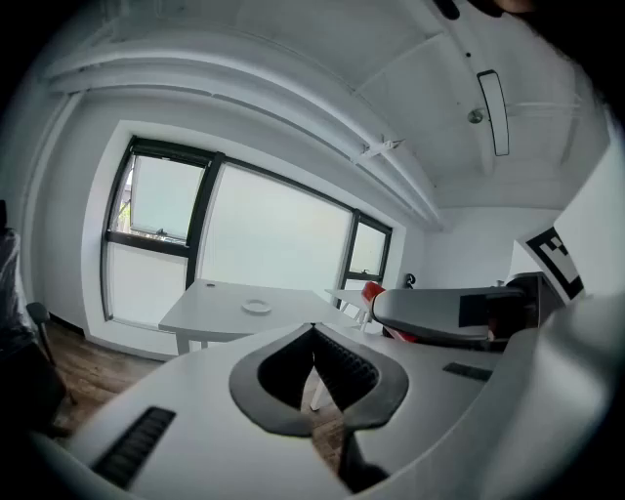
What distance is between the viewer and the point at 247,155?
1.051m

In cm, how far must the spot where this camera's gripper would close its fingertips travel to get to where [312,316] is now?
69.1

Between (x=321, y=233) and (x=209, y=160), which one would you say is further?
(x=321, y=233)

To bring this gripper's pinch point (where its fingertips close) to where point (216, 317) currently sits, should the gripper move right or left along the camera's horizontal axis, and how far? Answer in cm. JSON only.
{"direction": "left", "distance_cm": 39.3}

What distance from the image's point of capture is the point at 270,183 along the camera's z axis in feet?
4.486

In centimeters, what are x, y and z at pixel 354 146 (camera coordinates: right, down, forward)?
(33.8, -85.0, 104.3)

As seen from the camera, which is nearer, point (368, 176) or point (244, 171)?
point (244, 171)

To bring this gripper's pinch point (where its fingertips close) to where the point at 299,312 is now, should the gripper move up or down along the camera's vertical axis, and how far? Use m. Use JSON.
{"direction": "down", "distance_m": 0.284}

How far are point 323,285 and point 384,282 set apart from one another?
45.42 inches

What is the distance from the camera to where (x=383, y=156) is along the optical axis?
121.2 cm

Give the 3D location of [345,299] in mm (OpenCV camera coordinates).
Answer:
(292, 445, 1278)

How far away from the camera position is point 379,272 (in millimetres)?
2300

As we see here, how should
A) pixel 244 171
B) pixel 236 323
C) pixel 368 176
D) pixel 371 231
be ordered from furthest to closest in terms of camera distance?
pixel 371 231, pixel 368 176, pixel 244 171, pixel 236 323

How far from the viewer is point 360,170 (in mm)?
1364

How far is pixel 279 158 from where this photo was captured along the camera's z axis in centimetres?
105.0

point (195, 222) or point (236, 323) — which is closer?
point (236, 323)

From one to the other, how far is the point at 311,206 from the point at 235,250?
91.4cm

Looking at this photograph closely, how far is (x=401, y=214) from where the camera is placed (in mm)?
2017

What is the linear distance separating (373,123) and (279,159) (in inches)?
50.83

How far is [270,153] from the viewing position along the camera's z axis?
100.6 cm

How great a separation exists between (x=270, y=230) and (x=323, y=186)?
705 mm

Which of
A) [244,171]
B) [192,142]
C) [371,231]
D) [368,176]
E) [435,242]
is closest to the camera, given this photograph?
[192,142]

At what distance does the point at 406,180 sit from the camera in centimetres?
126.0

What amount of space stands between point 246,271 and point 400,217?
7.181 feet

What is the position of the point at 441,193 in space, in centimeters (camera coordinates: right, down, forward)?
(266.4, -116.7, 235.9)

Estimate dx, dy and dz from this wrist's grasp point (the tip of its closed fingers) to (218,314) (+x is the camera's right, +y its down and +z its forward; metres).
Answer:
(-0.401, 0.217, 0.414)

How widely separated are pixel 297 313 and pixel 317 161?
49.16 inches
